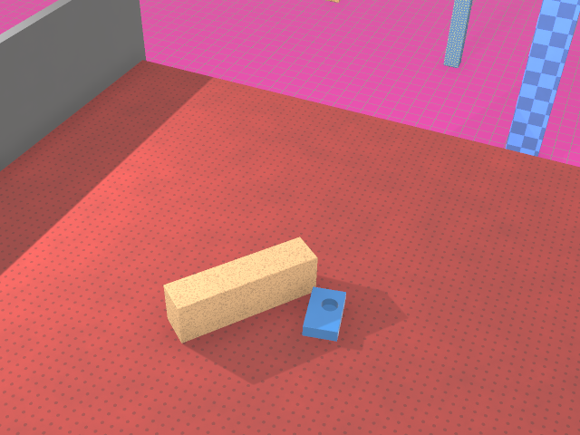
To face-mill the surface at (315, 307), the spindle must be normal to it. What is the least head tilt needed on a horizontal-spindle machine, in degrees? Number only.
89
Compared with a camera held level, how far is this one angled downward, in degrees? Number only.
40
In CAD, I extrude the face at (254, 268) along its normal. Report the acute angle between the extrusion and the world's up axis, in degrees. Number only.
0
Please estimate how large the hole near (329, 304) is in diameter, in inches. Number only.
1
